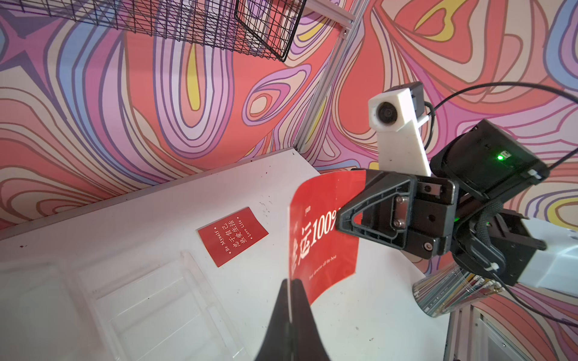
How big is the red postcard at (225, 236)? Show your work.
True size ≈ 13.9 cm
Edges: (207, 249), (255, 218)
Size in pixels = √((255 − 207)² + (249 − 218)²) = 57 px
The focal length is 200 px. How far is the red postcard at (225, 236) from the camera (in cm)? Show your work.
Depth = focal length × true size / size in pixels = 200 × 13.9 / 57 = 48.8 cm
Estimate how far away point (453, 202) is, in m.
0.182
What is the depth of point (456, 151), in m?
0.228
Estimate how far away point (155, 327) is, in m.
0.330
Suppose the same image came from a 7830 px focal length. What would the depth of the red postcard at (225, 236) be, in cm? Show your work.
Depth = focal length × true size / size in pixels = 7830 × 13.9 / 57 = 1909.4 cm
